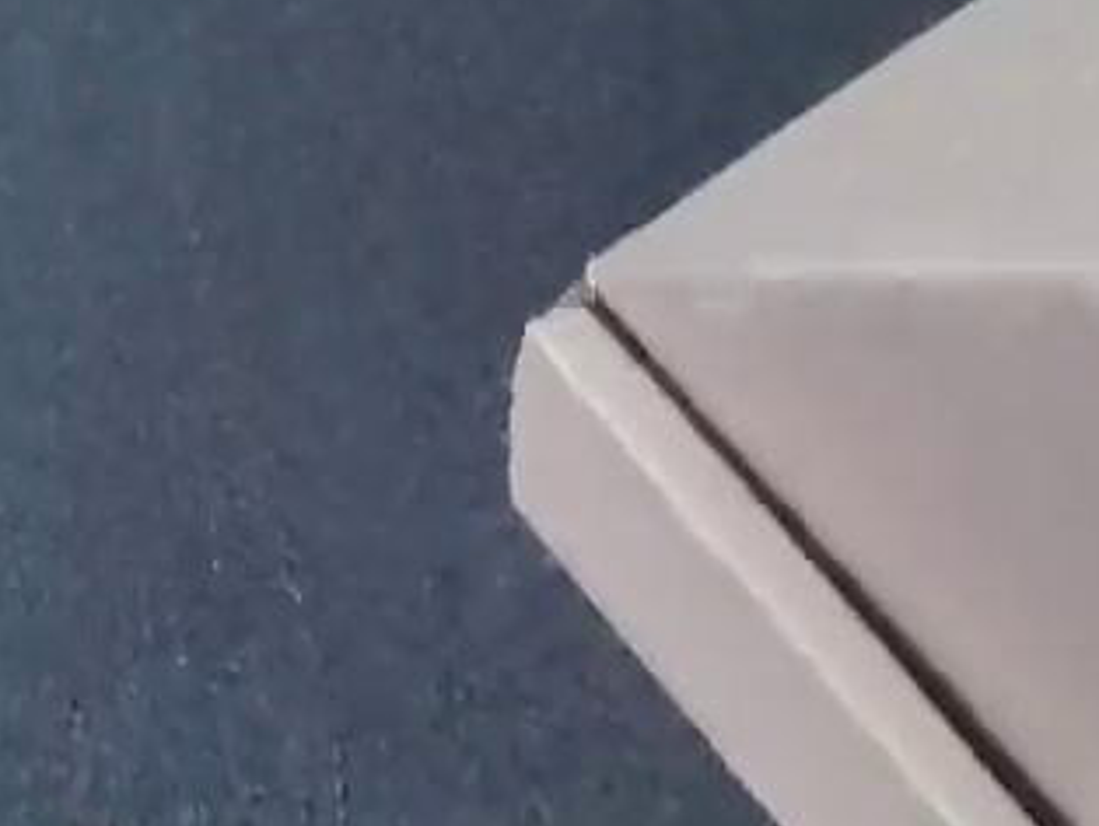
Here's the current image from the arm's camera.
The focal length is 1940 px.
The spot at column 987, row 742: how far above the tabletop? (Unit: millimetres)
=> 85
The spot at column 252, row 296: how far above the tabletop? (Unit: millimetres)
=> 0
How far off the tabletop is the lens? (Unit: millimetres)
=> 252
